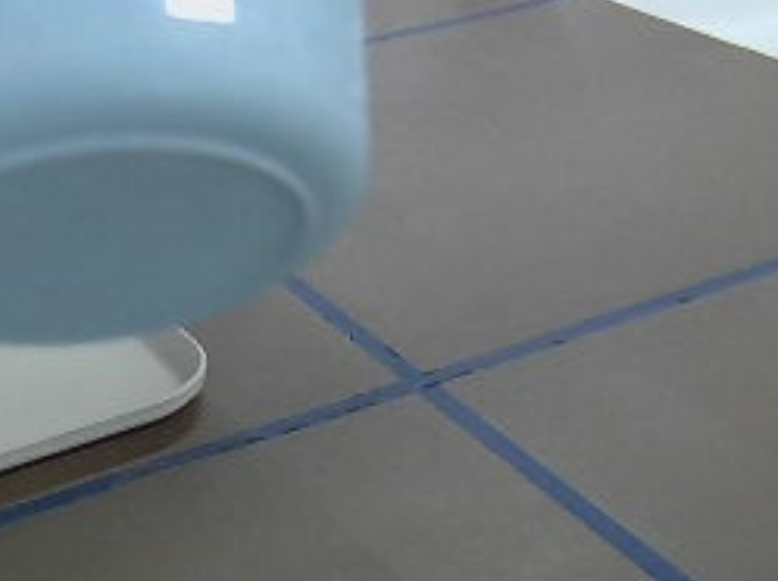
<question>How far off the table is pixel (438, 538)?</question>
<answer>0.0 inches</answer>
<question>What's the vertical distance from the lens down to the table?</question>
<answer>12.6 inches</answer>
